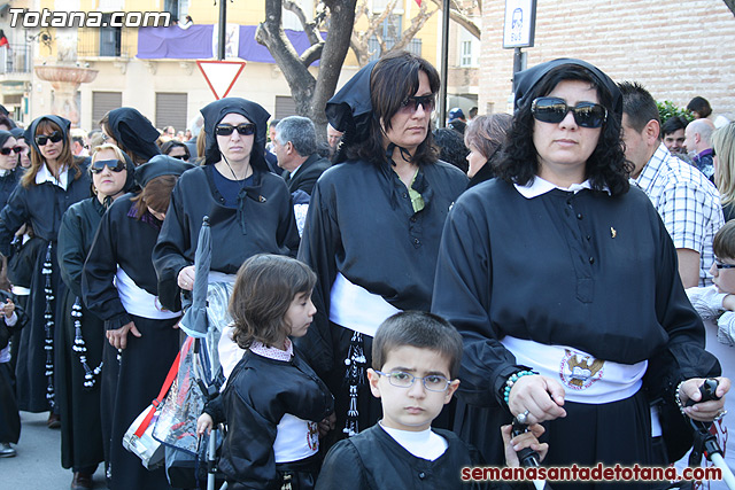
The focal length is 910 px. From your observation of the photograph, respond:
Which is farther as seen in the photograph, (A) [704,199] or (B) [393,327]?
(A) [704,199]

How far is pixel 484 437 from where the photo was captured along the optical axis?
300 cm

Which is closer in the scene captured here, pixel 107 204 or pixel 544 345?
pixel 544 345

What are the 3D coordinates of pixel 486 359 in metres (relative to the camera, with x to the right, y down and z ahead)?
(0.36, 0.35, 2.75)

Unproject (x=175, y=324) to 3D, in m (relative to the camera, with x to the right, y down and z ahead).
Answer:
(-1.18, 0.48, 5.59)

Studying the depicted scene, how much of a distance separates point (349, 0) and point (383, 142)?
446 inches

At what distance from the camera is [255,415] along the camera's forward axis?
142 inches

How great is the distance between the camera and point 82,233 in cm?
612

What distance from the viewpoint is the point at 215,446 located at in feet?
12.3

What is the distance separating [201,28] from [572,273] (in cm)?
4064

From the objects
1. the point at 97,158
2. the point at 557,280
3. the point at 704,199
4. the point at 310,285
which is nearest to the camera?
the point at 557,280

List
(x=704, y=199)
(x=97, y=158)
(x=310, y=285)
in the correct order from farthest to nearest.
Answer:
(x=97, y=158)
(x=704, y=199)
(x=310, y=285)

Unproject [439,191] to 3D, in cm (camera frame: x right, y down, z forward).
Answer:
(32, -24, 412)

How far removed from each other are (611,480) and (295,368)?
1.41m

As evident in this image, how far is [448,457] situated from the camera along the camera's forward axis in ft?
9.36

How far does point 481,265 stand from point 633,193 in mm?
629

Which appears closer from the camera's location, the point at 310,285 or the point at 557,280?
the point at 557,280

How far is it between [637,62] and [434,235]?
12.5 m

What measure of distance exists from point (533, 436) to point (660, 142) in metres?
2.75

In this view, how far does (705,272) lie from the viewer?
4930 mm

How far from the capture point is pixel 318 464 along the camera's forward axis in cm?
387

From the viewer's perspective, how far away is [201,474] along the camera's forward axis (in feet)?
13.4

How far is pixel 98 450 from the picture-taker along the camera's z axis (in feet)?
19.9
